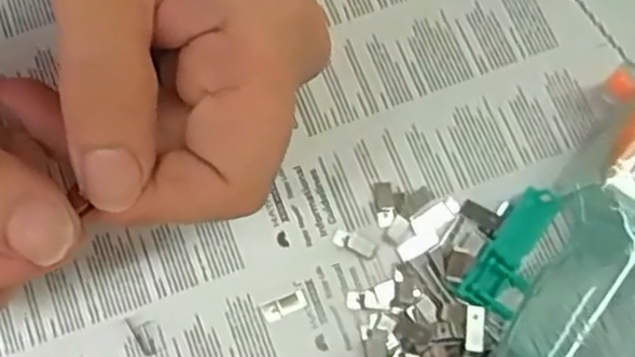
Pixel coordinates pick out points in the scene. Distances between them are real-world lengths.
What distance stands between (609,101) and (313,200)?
10.1 cm

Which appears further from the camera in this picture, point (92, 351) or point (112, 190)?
point (92, 351)

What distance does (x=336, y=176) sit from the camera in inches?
9.89

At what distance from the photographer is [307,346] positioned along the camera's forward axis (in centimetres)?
23.9

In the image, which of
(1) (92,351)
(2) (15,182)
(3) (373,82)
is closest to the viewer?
(2) (15,182)

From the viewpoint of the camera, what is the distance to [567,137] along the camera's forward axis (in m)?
0.261

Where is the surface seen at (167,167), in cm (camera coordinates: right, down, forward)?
(-3.8, -0.3, 18.1)

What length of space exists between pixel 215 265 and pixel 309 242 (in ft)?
0.106

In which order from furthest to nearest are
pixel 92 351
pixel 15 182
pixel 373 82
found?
1. pixel 373 82
2. pixel 92 351
3. pixel 15 182

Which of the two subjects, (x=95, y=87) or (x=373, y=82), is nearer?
(x=95, y=87)

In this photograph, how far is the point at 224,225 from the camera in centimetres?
24.4

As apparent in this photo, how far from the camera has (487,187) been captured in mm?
254

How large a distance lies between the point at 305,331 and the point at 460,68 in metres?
0.106

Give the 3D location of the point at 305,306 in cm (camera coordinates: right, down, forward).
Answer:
(-0.5, 4.1, 24.1)

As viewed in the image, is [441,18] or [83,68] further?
[441,18]

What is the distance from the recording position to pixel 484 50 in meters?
0.266

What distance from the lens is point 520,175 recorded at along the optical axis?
0.840 feet

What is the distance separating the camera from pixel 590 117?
26.1 centimetres

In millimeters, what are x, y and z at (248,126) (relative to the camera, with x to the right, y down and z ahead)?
(-17, -13, 175)

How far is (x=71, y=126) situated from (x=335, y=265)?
0.106 meters

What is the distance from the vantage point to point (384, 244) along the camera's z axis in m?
0.248

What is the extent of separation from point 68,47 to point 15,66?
0.092 metres

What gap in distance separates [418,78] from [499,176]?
0.141ft
